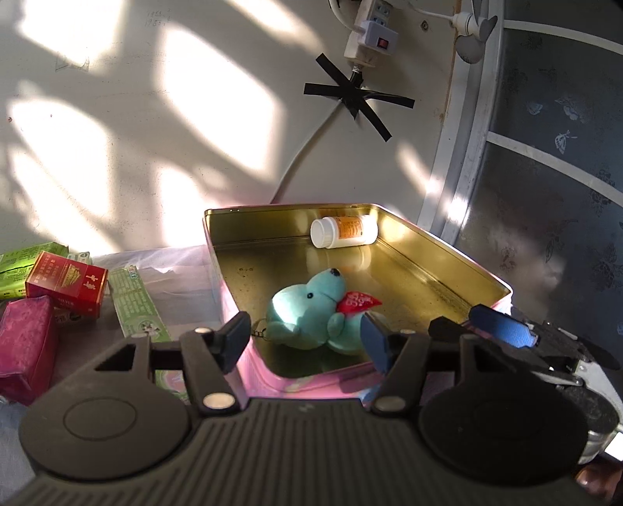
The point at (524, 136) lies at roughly 42.0 cm from the camera.
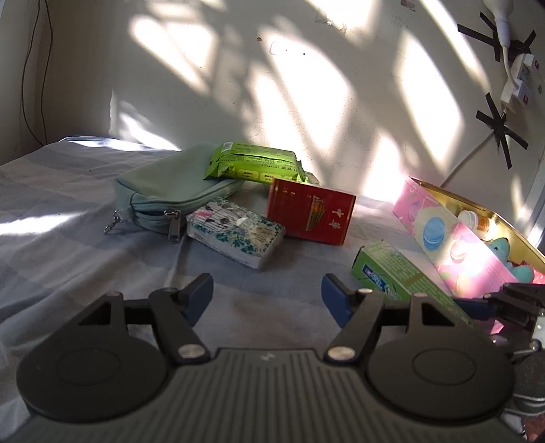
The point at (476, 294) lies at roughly 19.4 cm from the camera.
